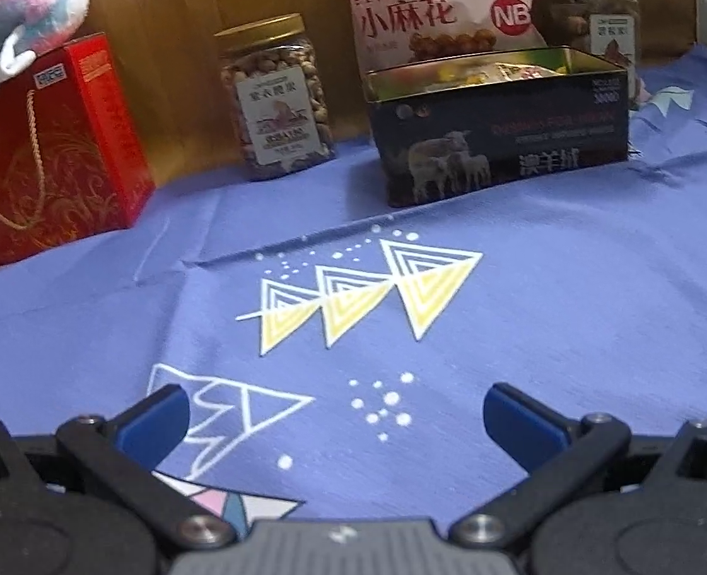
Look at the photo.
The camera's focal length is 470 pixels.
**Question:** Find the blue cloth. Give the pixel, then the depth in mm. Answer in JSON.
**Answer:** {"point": [552, 288], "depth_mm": 242}

